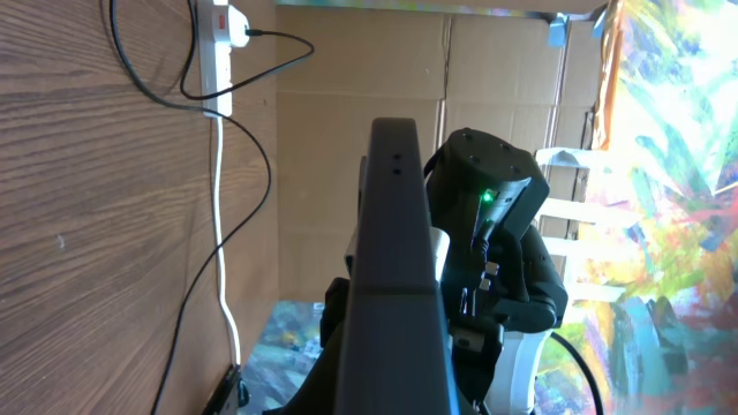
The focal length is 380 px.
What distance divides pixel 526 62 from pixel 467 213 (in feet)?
3.108

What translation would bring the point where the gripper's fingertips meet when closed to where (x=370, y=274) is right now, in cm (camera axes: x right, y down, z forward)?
(0.1, -2.1, -2.3)

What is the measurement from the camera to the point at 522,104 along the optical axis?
988 mm

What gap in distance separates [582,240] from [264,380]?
106.2 centimetres

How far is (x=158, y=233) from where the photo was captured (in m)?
0.435

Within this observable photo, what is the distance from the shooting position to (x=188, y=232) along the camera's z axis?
51.0cm

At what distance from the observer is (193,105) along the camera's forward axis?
0.507m

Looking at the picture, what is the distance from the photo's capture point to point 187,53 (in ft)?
1.602

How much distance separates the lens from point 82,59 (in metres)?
0.310

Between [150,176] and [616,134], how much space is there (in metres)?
1.108

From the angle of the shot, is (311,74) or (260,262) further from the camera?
(311,74)

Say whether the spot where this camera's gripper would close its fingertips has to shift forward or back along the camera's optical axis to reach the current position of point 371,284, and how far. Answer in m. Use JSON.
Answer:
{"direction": "back", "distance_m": 0.024}

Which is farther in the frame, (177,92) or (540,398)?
(540,398)

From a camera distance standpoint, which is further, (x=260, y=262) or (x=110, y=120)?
(x=260, y=262)

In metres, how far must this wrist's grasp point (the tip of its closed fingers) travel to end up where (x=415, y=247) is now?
0.032

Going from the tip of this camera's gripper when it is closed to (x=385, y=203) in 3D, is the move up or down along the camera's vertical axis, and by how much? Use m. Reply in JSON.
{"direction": "up", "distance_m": 0.035}

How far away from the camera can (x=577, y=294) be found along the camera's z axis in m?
1.134

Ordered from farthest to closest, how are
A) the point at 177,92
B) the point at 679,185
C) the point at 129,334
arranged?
the point at 679,185
the point at 177,92
the point at 129,334

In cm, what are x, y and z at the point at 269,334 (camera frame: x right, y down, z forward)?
(-30.8, 38.7, 114.0)

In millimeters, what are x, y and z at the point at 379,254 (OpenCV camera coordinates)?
(2, 9, 77)

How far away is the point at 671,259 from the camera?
43.88 inches

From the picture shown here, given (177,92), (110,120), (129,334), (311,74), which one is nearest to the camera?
(110,120)

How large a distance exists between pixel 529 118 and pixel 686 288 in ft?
2.448

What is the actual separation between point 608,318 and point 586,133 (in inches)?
23.28

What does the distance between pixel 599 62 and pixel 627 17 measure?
0.122 metres

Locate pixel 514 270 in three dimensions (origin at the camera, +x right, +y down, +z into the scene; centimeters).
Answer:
(10.4, 4.5, 27.0)

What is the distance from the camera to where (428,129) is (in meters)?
1.001
